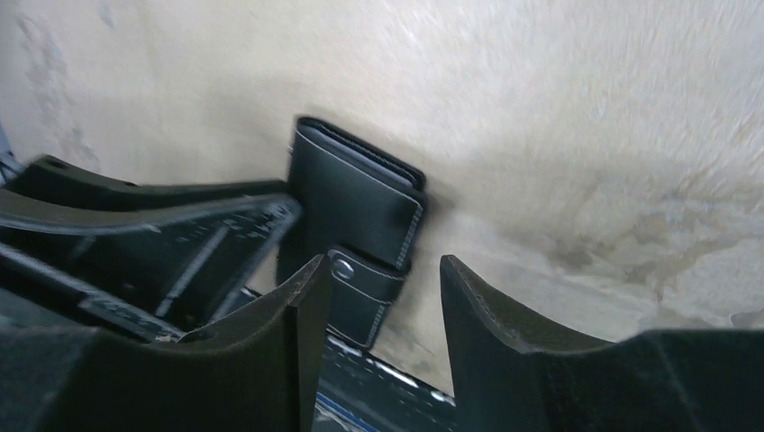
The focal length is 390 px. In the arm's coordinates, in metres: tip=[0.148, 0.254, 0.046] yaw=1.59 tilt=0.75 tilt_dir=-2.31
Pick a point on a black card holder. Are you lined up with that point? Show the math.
Black card holder: at (357, 188)
Where the gripper would land, going straight down: (422, 236)
Gap right in the picture ≈ -0.032 m
Gap up in the picture ≈ 0.018 m
Picture right, in the arm's axes = (cos(yaw), sin(yaw)) = (cos(1.59), sin(1.59)) = (-0.019, 1.000)
Picture up, in the arm's axes = (-sin(yaw), cos(yaw)) = (-1.000, -0.019)
Move = gap right · picture right + gap up · picture up = -0.032 · (-0.019, 1.000) + 0.018 · (-1.000, -0.019) = (-0.017, -0.032) m
New position = tip + move = (0.148, 0.254) + (-0.017, -0.032) = (0.131, 0.222) m
Length of the move = √((-0.017)² + (-0.032)²) = 0.036 m
Lined up (within 0.02 m)? 0.036 ≥ 0.02, so no
